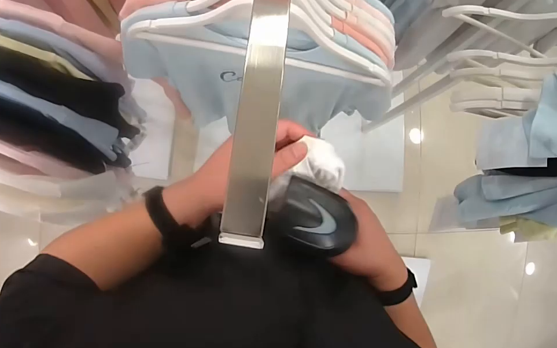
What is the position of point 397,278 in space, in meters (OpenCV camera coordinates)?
(0.151, 0.132, 0.417)

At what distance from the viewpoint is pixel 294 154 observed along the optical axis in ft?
1.148

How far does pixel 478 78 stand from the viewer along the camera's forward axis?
1.567ft

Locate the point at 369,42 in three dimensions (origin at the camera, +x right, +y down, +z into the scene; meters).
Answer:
(0.125, -0.169, 0.438)

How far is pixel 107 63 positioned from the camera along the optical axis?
1.886ft

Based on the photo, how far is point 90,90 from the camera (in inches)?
23.59

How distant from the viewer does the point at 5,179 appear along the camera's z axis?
0.381m

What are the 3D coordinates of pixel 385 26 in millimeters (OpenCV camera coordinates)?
(155, -197, 448)

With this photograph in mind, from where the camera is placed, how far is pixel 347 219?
38.3 centimetres

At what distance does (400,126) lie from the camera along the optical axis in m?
1.542

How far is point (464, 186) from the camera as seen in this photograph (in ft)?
1.726

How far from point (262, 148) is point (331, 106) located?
0.425m

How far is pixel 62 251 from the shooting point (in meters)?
0.330
